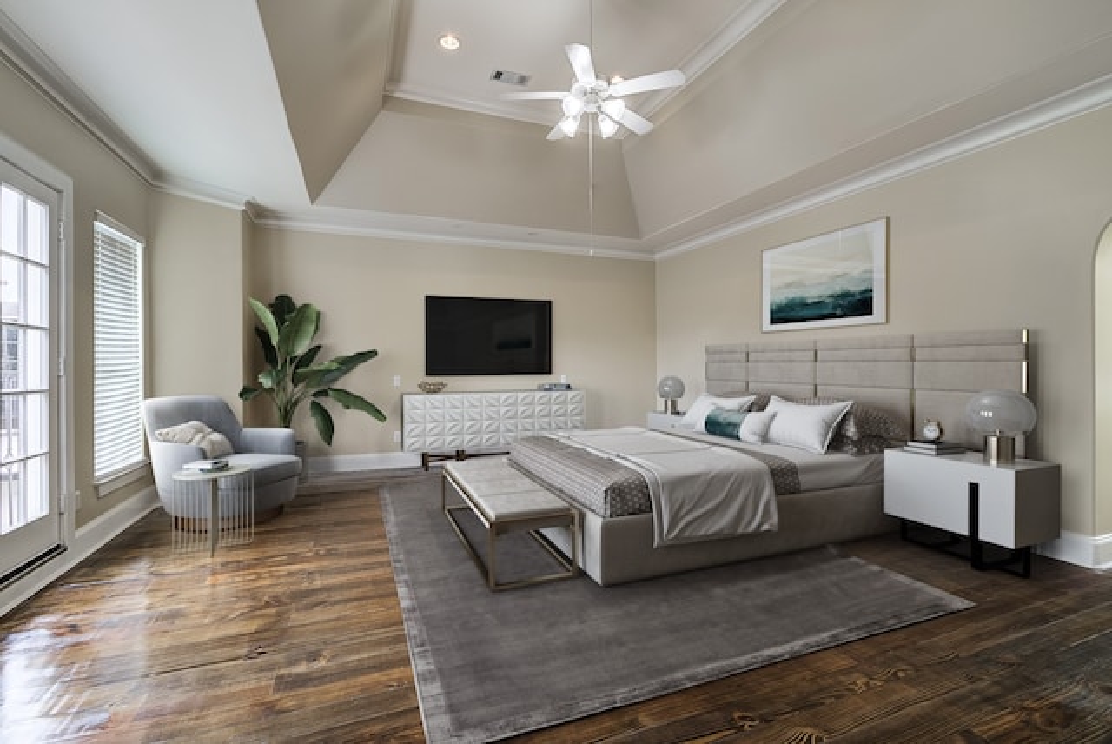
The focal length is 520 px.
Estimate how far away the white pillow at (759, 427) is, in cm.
417.6
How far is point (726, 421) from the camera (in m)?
4.438
